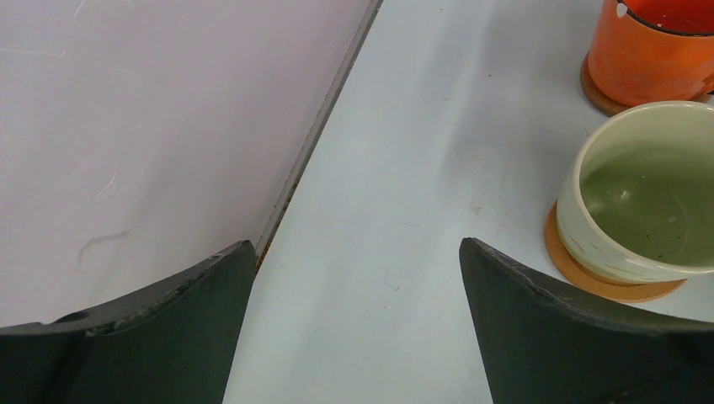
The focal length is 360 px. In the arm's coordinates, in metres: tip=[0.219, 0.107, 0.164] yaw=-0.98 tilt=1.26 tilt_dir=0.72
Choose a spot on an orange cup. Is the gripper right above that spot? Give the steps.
Orange cup: pixel (650, 56)
Where the gripper would land: (427, 292)
Gap right in the image ≈ 0.158 m
Gap up in the image ≈ 0.125 m
Image right, in the arm's axes = (cos(yaw), sin(yaw)) = (cos(-0.98), sin(-0.98)) = (0.557, -0.830)
Image up, in the arm's axes = (-sin(yaw), cos(yaw)) = (0.830, 0.557)
Move = gap right · image right + gap up · image up = 0.158 · (0.557, -0.830) + 0.125 · (0.830, 0.557) = (0.192, -0.062) m
Target = tip + move = (0.219, 0.107) + (0.192, -0.062) = (0.411, 0.045) m
Distance to move = √(0.192² + (-0.062)²) = 0.202 m
Lined up (within 0.02 m)? 0.202 ≥ 0.02, so no
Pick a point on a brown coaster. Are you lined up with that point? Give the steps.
Brown coaster: pixel (623, 292)
Where the gripper would land: (427, 292)
Gap right in the image ≈ 0.131 m
Gap up in the image ≈ -0.006 m
Image right, in the arm's axes = (cos(yaw), sin(yaw)) = (cos(-0.98), sin(-0.98)) = (0.557, -0.830)
Image up, in the arm's axes = (-sin(yaw), cos(yaw)) = (0.830, 0.557)
Move = gap right · image right + gap up · image up = 0.131 · (0.557, -0.830) + (-0.006) · (0.830, 0.557) = (0.068, -0.112) m
Target = tip + move = (0.219, 0.107) + (0.068, -0.112) = (0.287, -0.005) m
Distance to move = √(0.068² + (-0.112)²) = 0.131 m
Lined up (within 0.02 m)? 0.131 ≥ 0.02, so no
